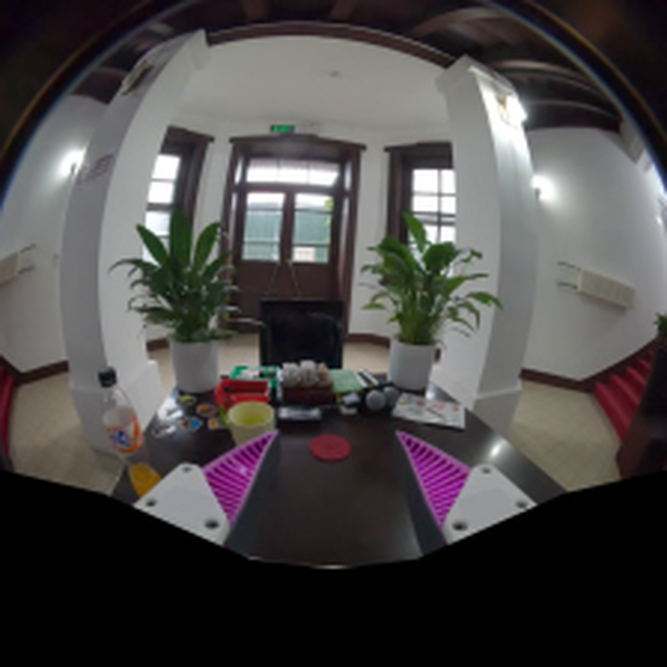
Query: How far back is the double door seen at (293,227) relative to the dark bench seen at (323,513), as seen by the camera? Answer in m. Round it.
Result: Approx. 3.3 metres.
